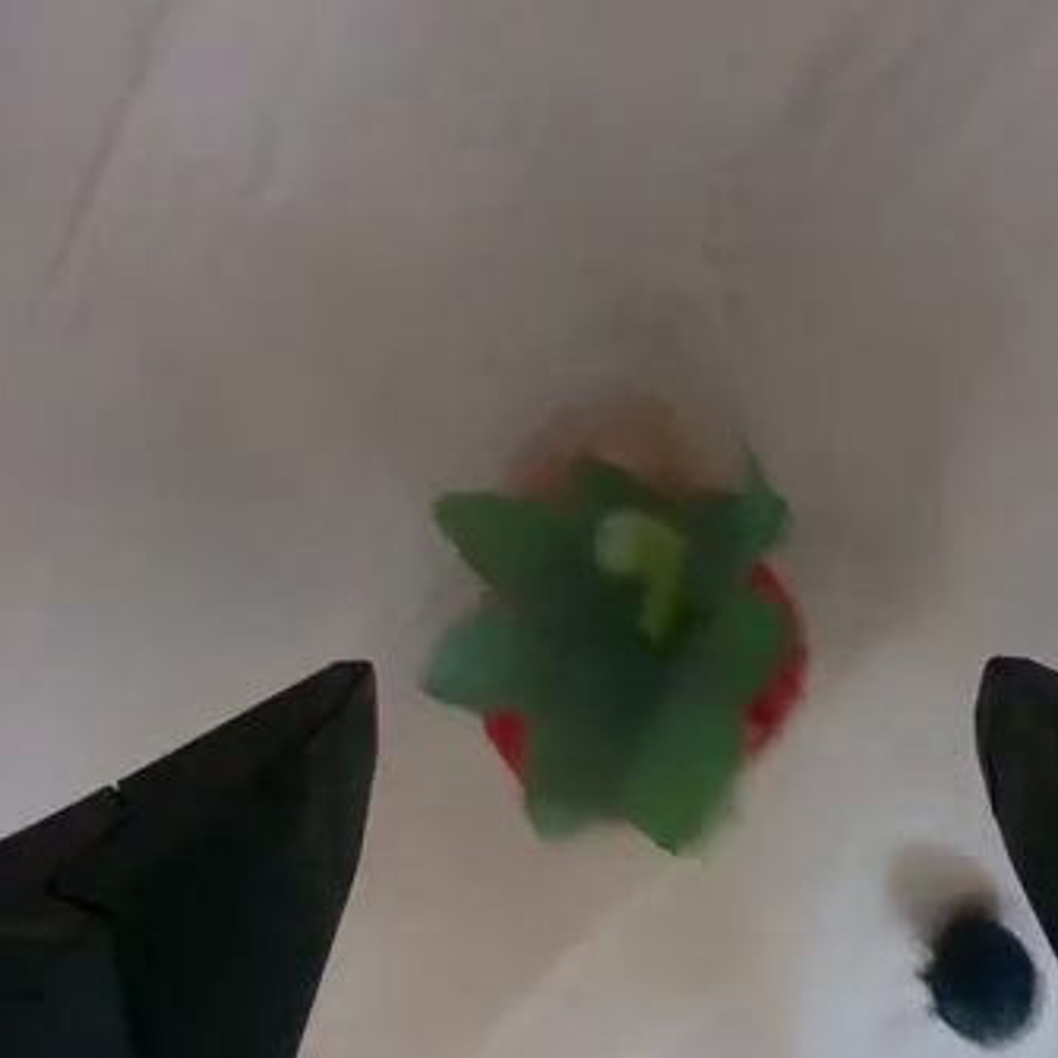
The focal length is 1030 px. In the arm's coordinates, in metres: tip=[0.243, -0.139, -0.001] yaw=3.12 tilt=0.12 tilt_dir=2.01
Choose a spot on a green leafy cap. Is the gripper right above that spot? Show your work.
Green leafy cap: pixel (623, 630)
Going straight down, the gripper lands at: (643, 658)
Gap right in the picture ~ -0.003 m
Gap up in the picture ~ 0.010 m
Picture right, in the arm's axes = (cos(yaw), sin(yaw)) = (cos(3.12), sin(3.12)) = (-1.000, 0.022)
Picture up, in the arm's axes = (-sin(yaw), cos(yaw)) = (-0.022, -1.000)
Move = gap right * picture right + gap up * picture up = -0.003 * (-1.000, 0.022) + 0.010 * (-0.022, -1.000) = (0.003, -0.010) m
New position = tip + move = (0.243, -0.139) + (0.003, -0.010) = (0.246, -0.149) m
Length of the move = sqrt(0.003**2 + (-0.010)**2) = 0.010 m
Lined up (within 0.02 m)? 0.010 < 0.02, so yes
